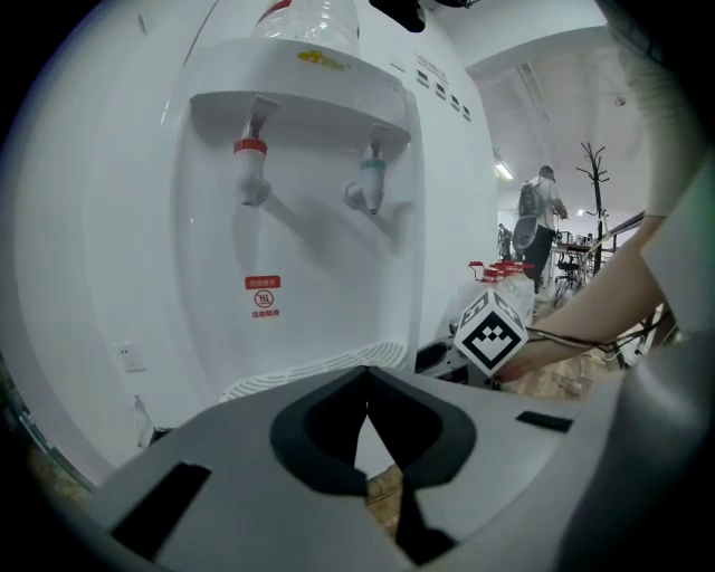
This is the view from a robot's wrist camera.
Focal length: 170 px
Depth of point (230, 276) from the viewer? Answer in centimetres. Just the number.

13.9

Estimate the distance from the camera to point (495, 175). Answer in centimetres. Just the number.

90.3

Estimate depth: point (298, 370). Answer in centimetres. Just the number.

18.2

How far away does point (434, 315) sit from the point where this was shot? Answer in centimetres. Just the number.

73.4

